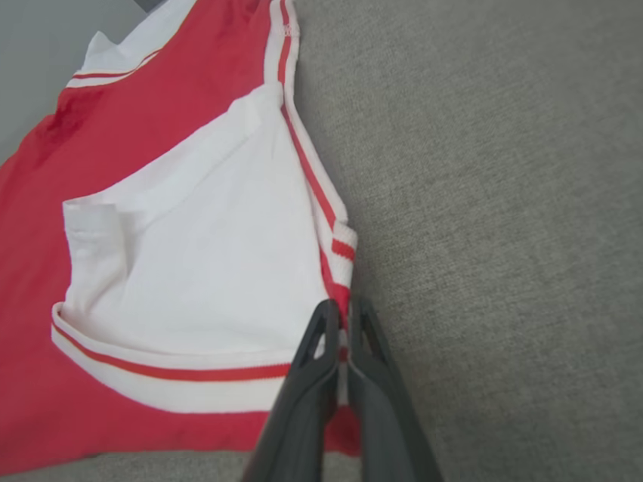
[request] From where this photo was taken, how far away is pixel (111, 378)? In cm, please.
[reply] 15.1 cm
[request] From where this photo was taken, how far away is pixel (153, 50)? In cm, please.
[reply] 26.9 cm
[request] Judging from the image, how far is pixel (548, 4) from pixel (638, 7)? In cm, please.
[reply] 2.8 cm
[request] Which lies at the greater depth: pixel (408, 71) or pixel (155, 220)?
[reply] pixel (155, 220)
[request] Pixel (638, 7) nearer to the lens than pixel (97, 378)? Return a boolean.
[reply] true
